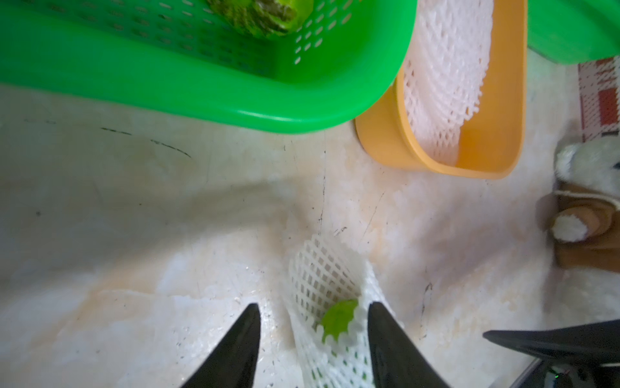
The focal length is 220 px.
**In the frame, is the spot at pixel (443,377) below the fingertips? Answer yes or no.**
Yes.

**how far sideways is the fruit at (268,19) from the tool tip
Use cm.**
2.5 cm left.

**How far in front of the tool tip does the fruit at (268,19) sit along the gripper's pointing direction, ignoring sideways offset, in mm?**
87 mm ahead.

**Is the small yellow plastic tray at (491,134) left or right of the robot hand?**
Right!

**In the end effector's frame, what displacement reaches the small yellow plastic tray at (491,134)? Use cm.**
Go 18.0 cm right, 3.8 cm up and 15.8 cm forward.

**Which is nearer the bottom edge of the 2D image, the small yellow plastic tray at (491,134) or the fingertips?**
The fingertips are nearer the bottom of the 2D image than the small yellow plastic tray at (491,134).

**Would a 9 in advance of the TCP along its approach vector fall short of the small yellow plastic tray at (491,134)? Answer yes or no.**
no

